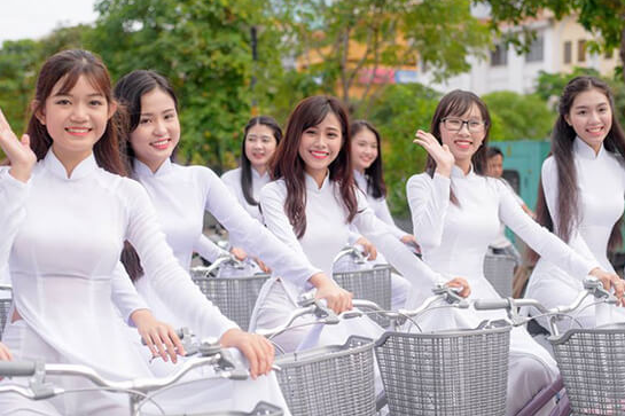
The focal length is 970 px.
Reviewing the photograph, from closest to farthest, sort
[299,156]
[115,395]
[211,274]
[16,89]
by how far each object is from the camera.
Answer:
[115,395] → [299,156] → [211,274] → [16,89]

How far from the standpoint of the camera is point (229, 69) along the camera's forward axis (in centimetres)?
1641

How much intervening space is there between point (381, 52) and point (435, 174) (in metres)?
11.6

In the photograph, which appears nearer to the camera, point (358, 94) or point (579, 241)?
point (579, 241)

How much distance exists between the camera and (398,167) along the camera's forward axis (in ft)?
46.3

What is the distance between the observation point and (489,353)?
364cm

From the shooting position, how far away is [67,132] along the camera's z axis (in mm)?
3004

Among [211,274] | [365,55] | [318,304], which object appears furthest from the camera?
[365,55]

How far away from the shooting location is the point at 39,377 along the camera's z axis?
2.35 m

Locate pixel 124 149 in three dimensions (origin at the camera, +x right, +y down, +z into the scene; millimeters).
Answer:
(-811, -252, 4171)

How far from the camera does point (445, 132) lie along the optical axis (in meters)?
4.85

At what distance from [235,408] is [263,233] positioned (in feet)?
4.65

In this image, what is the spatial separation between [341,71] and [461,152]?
10190mm

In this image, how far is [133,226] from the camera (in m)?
3.13

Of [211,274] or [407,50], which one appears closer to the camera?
[211,274]

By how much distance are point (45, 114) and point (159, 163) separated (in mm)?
1446

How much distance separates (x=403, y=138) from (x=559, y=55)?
40.2 meters

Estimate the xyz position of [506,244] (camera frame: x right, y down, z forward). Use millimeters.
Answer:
(1508, 285, 7511)

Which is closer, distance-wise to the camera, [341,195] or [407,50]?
[341,195]

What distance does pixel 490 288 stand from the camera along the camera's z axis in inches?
186

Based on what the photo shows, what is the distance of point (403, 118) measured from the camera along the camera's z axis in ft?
46.8

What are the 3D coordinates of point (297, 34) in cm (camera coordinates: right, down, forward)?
(-24, -274, 1530)

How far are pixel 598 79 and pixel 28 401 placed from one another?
3602 millimetres
